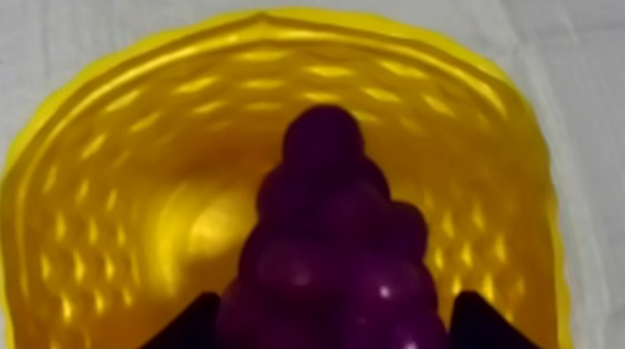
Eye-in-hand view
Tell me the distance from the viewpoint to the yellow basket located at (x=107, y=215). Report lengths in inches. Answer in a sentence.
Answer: The camera is separated from the yellow basket located at (x=107, y=215) by 7.8 in.
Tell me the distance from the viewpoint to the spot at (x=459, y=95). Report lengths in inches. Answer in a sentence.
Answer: The camera is separated from the spot at (x=459, y=95) by 7.0 in.
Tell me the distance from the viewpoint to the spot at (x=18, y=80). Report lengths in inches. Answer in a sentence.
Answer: The camera is separated from the spot at (x=18, y=80) by 9.9 in.
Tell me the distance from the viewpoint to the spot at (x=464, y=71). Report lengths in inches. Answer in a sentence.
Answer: The camera is separated from the spot at (x=464, y=71) by 6.5 in.
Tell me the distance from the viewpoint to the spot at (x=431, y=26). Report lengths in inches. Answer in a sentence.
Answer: The camera is separated from the spot at (x=431, y=26) by 10.6 in.
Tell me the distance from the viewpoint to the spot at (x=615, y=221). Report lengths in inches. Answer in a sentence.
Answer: The camera is separated from the spot at (x=615, y=221) by 10.1 in.
